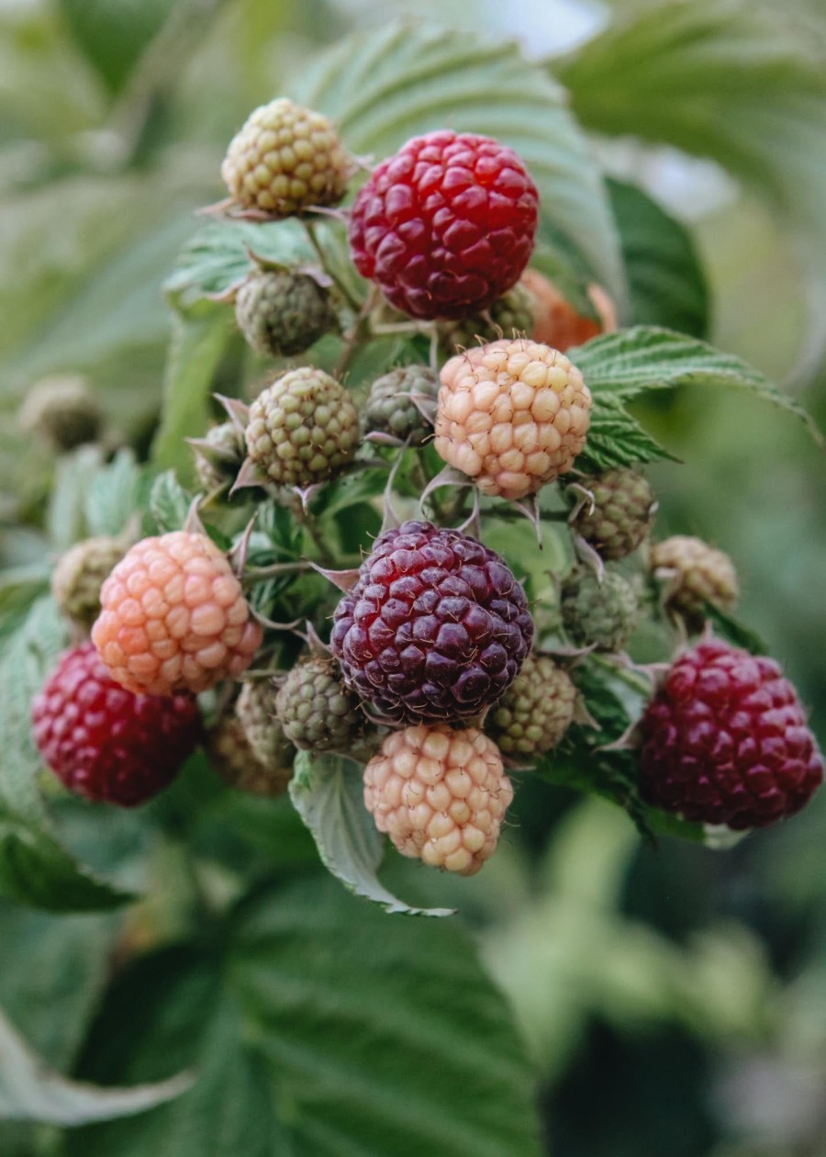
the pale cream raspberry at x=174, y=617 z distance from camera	6.8 in.
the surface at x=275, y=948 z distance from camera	9.7 in.
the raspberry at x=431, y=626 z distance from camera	6.4 in.
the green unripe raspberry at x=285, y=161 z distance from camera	7.3 in.
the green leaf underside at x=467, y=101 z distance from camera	9.0 in.
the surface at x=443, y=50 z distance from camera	9.0 in.
